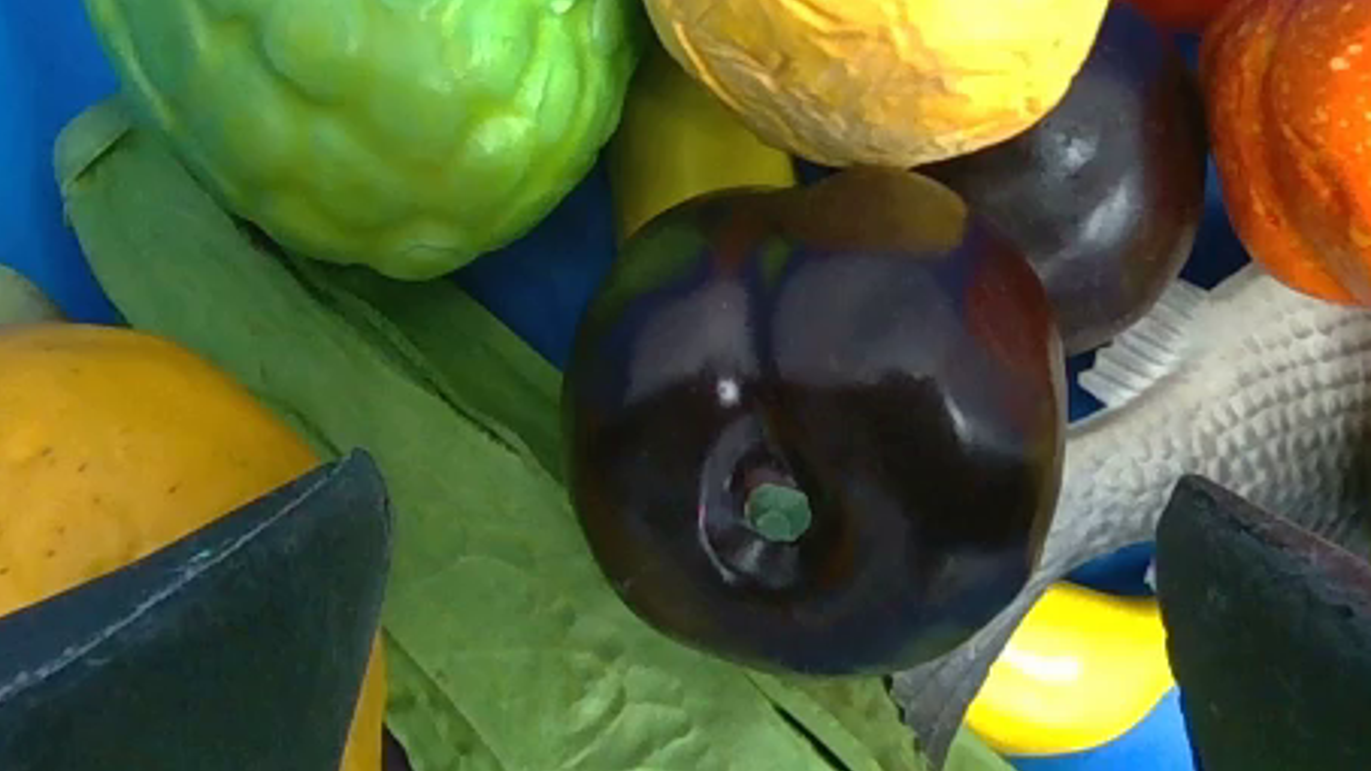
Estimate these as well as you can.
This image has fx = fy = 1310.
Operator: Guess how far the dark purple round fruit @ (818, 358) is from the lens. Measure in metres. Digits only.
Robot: 0.139
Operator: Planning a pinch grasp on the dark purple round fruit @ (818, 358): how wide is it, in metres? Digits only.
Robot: 0.057
